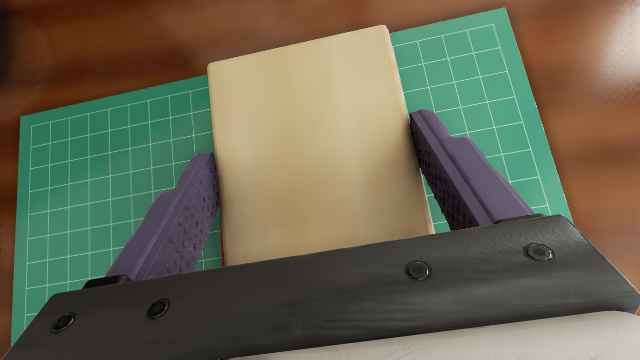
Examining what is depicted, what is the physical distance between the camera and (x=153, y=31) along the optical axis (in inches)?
9.89

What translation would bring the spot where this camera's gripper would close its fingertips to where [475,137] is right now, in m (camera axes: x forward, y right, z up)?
(0.047, 0.099, 0.012)

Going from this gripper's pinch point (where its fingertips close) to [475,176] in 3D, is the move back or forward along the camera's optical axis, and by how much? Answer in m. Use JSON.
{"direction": "back", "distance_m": 0.056}

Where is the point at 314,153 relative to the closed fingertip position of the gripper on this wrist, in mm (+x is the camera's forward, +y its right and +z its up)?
(-9, 1, -2)

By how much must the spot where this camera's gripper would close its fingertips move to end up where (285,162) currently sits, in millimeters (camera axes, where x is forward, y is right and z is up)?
(-8, -12, -6)

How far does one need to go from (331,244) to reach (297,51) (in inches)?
3.58

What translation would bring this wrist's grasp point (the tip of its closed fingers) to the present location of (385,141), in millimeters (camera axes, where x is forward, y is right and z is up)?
(-12, 32, 3)

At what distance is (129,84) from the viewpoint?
24.5cm

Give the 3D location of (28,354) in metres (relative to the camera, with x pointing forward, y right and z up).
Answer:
(0.061, -0.055, -0.033)

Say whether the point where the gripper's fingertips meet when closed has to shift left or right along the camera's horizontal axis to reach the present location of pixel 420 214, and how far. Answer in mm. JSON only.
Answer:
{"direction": "right", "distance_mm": 44}

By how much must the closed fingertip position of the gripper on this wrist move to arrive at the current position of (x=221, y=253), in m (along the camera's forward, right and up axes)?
(0.056, -0.059, -0.061)

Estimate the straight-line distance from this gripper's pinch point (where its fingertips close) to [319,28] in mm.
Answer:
123

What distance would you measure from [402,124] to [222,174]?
0.083 metres

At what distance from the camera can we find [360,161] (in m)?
0.140

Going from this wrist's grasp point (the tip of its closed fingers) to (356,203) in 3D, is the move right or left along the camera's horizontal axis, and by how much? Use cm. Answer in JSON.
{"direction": "right", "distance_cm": 1.9}

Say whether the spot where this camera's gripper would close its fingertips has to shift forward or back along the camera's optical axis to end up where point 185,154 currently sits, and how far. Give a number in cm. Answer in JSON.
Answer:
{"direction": "forward", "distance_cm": 7.2}

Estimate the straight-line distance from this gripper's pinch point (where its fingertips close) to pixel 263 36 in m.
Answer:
0.129

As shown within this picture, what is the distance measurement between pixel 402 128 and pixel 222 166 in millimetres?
82

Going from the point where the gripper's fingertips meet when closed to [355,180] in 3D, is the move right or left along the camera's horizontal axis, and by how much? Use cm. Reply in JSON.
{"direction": "right", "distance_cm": 1.9}

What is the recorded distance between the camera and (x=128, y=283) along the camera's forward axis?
0.071m
